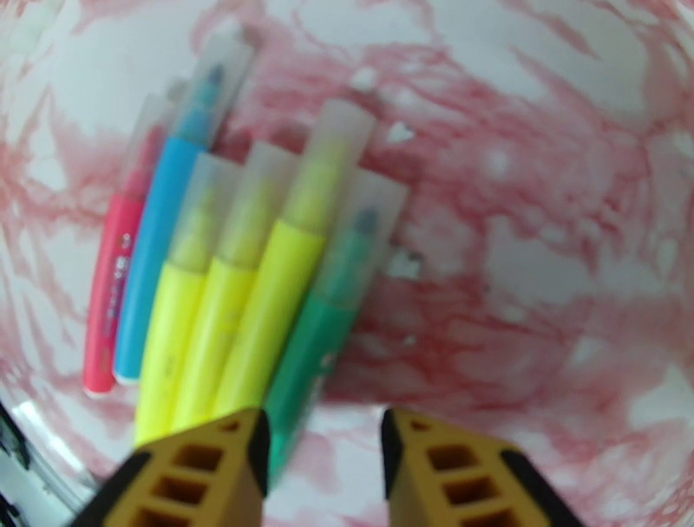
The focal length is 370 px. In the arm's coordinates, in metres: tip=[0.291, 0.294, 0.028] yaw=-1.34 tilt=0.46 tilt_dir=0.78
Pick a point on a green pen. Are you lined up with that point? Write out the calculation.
Green pen: pixel (308, 348)
Spot straight below the gripper: (351, 395)
Error right in the image ≈ -0.010 m
Error up in the image ≈ 0.021 m
Image right, in the arm's axes = (cos(yaw), sin(yaw)) = (cos(-1.34), sin(-1.34)) = (0.229, -0.973)
Image up, in the arm's axes = (-sin(yaw), cos(yaw)) = (0.973, 0.229)
Move = error right * image right + error up * image up = -0.010 * (0.229, -0.973) + 0.021 * (0.973, 0.229) = (0.018, 0.015) m
Target = tip + move = (0.291, 0.294) + (0.018, 0.015) = (0.309, 0.309) m
Distance to move = sqrt(0.018^2 + 0.015^2) = 0.023 m
Lined up (within 0.02 m)? 0.023 >= 0.02, so no
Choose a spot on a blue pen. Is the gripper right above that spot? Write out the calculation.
Blue pen: pixel (152, 261)
Spot straight below the gripper: (351, 395)
Error right in the image ≈ -0.064 m
Error up in the image ≈ 0.044 m
Image right, in the arm's axes = (cos(yaw), sin(yaw)) = (cos(-1.34), sin(-1.34)) = (0.229, -0.973)
Image up, in the arm's axes = (-sin(yaw), cos(yaw)) = (0.973, 0.229)
Move = error right * image right + error up * image up = -0.064 * (0.229, -0.973) + 0.044 * (0.973, 0.229) = (0.028, 0.072) m
Target = tip + move = (0.291, 0.294) + (0.028, 0.072) = (0.319, 0.366) m
Distance to move = sqrt(0.028^2 + 0.072^2) = 0.077 m
Lined up (within 0.02 m)? 0.077 >= 0.02, so no
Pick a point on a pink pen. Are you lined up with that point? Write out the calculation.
Pink pen: pixel (113, 286)
Spot straight below the gripper: (351, 395)
Error right in the image ≈ -0.085 m
Error up in the image ≈ 0.034 m
Image right, in the arm's axes = (cos(yaw), sin(yaw)) = (cos(-1.34), sin(-1.34)) = (0.229, -0.973)
Image up, in the arm's axes = (-sin(yaw), cos(yaw)) = (0.973, 0.229)
Move = error right * image right + error up * image up = -0.085 * (0.229, -0.973) + 0.034 * (0.973, 0.229) = (0.014, 0.090) m
Target = tip + move = (0.291, 0.294) + (0.014, 0.090) = (0.305, 0.384) m
Distance to move = sqrt(0.014^2 + 0.090^2) = 0.091 m
Lined up (within 0.02 m)? 0.091 >= 0.02, so no
